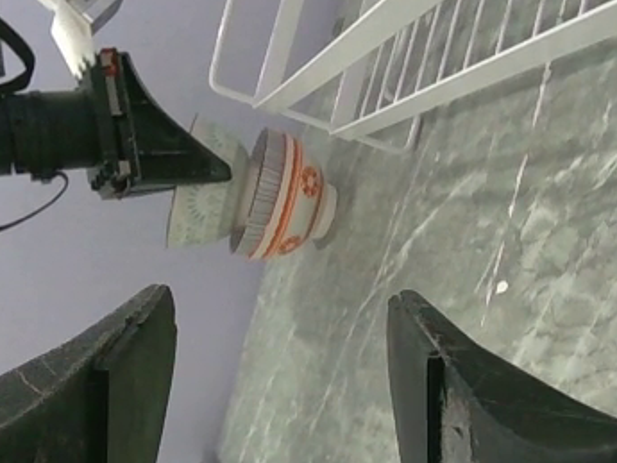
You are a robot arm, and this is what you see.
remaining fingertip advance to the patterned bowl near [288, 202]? 0.282 m.
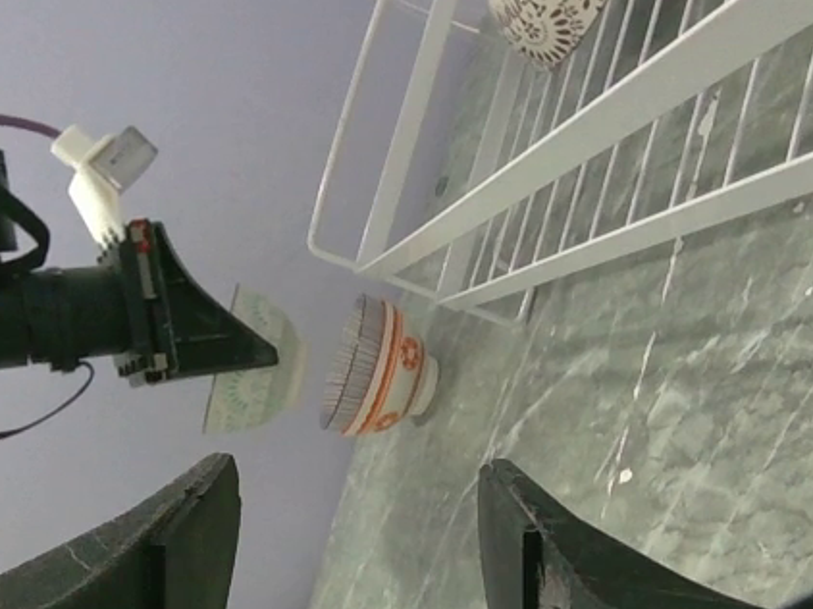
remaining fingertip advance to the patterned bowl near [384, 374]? 0.275 m.
